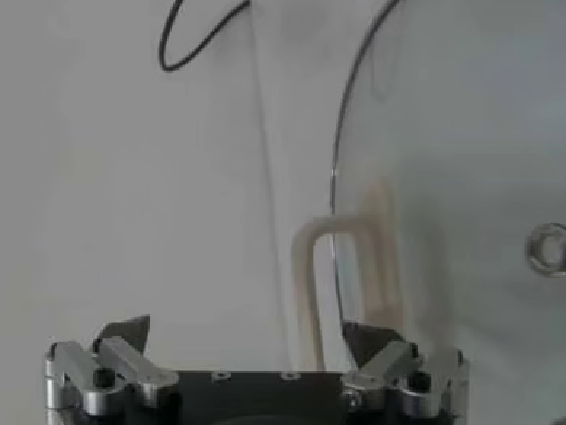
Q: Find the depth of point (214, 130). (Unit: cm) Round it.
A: 60 centimetres
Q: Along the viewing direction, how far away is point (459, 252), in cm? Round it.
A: 21 centimetres
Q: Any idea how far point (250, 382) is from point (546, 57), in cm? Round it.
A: 14 centimetres
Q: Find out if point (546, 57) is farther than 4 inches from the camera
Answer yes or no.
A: yes
